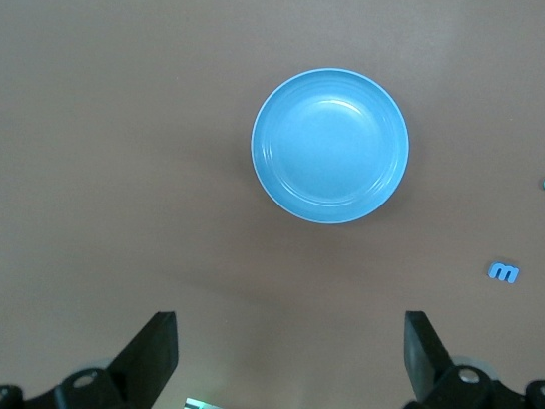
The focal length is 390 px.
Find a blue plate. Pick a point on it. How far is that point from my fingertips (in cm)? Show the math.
Where the fingertips would meet: pixel (292, 320), depth ≈ 16.4 cm
Blue plate: pixel (329, 139), depth ≈ 49.9 cm
Ahead = object depth - fingertip depth = 49.9 - 16.4 = 33.5 cm
Right of the fingertips ≈ 2.7 cm
Down from the fingertips ≈ -10.7 cm
Straight-line distance = sqrt(ahead^2 + right^2 + down^2) = sqrt(33.5^2 + 2.7^2 + (-10.7)^2) = 35.3 cm
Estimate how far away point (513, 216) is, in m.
0.519
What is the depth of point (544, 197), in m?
0.511
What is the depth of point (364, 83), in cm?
46.8
